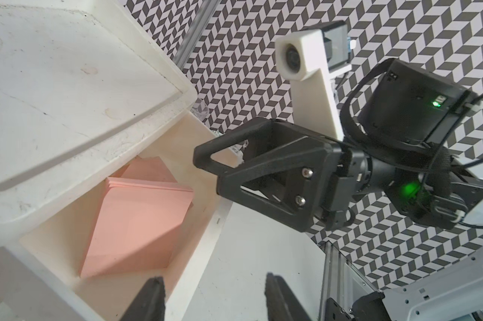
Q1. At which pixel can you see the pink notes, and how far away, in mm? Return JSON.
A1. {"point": [139, 220], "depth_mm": 239}

